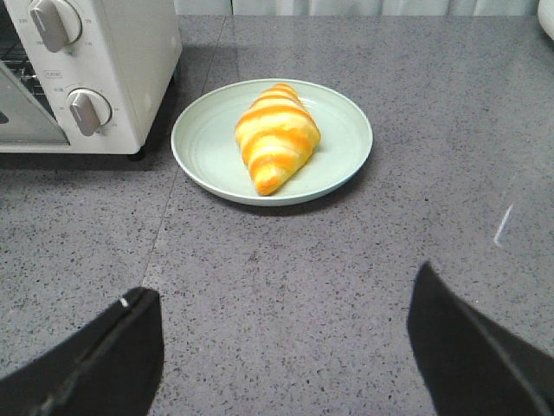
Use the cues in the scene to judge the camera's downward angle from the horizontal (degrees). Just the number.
46
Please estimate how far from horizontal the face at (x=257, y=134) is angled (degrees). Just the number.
33
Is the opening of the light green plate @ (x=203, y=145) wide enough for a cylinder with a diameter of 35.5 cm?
no
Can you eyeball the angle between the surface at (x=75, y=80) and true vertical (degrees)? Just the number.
3
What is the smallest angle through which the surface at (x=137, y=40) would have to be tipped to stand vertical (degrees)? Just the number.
0
